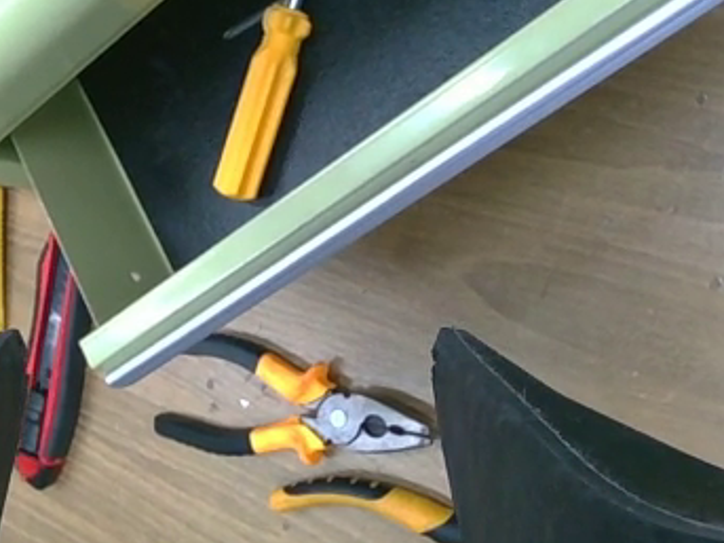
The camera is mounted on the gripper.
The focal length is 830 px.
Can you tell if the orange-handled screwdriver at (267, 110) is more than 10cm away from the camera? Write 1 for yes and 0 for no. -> 1
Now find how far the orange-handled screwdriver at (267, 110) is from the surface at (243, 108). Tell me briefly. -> 0.8cm or so.
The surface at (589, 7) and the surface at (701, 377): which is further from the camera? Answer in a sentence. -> That's the surface at (701, 377).
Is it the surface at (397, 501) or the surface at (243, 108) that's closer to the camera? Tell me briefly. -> Should be the surface at (243, 108).
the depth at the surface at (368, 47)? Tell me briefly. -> Approximately 28.2cm.
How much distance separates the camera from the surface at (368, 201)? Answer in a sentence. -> It's 22.9cm away.
